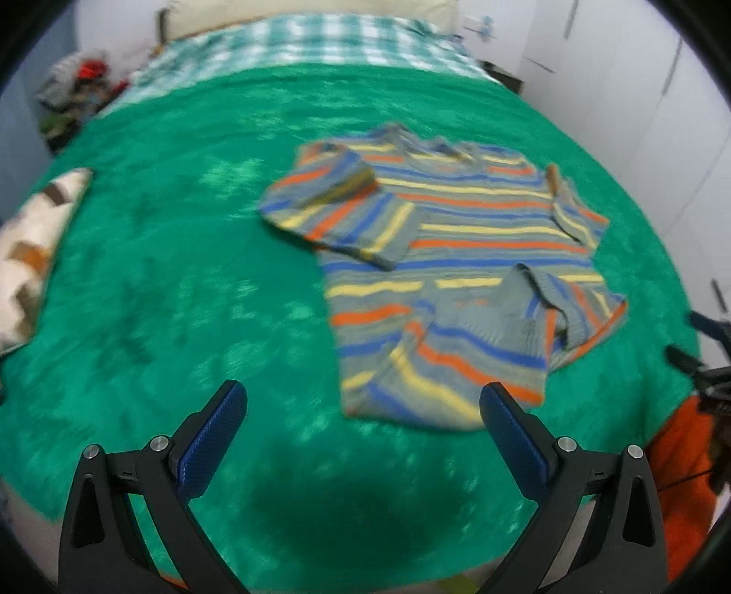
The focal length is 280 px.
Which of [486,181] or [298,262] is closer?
[298,262]

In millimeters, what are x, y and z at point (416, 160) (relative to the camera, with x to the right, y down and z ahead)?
(80, -202, 361)

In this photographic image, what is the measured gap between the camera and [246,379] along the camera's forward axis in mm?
195

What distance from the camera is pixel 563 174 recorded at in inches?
16.22

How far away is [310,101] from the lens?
448 mm

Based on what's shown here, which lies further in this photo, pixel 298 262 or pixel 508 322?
pixel 298 262

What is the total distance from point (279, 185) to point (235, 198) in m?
0.057

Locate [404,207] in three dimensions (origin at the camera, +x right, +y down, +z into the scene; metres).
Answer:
(0.049, -0.107, 0.303)

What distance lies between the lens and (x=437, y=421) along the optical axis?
0.599 ft

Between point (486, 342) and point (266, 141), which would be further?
point (266, 141)

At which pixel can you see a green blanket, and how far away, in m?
(182, 273), 0.234 m

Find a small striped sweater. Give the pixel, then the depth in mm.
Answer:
[457, 255], 282 mm

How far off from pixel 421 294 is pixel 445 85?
74.8 cm

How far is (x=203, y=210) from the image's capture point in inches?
10.89

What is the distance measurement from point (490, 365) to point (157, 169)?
0.501 m

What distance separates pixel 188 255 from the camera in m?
0.245

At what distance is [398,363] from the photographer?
0.195 m

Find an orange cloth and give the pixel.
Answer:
(682, 514)

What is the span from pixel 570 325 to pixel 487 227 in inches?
6.04

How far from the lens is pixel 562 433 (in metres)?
0.189
